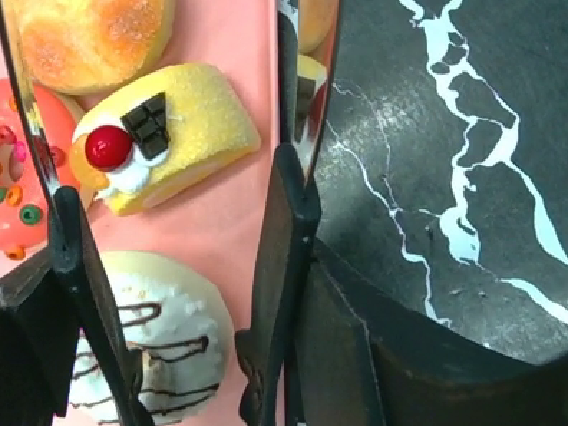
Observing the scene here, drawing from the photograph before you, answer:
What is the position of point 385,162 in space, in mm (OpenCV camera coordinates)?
(36, -19, 233)

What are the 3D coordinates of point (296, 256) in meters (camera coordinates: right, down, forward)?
(0.002, 0.008, 0.119)

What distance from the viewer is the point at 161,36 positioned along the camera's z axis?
0.218m

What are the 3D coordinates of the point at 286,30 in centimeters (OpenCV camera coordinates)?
(0.0, -7.0, 23.6)

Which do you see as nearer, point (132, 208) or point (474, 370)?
point (474, 370)

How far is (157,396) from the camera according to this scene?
18.9cm

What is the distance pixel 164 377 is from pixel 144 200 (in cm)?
6.0

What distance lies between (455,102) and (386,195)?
41mm

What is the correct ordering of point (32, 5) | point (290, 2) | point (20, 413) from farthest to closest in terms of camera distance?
point (290, 2) > point (32, 5) > point (20, 413)

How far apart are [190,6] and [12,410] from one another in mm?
181

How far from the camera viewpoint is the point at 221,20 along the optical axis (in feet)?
0.773

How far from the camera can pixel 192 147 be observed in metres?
0.196

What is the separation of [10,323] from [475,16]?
19.5cm

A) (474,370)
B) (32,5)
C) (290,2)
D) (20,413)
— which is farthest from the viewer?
(290,2)

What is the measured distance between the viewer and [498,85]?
0.226 m

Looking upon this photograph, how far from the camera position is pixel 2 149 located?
0.224 m

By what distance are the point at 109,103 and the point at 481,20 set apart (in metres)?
0.135

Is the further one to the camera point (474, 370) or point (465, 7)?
point (465, 7)

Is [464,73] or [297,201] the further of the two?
[464,73]

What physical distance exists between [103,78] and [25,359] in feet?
0.456

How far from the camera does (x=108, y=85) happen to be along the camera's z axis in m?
0.218

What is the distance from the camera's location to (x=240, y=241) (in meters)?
0.238

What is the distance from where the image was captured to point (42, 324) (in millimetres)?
106
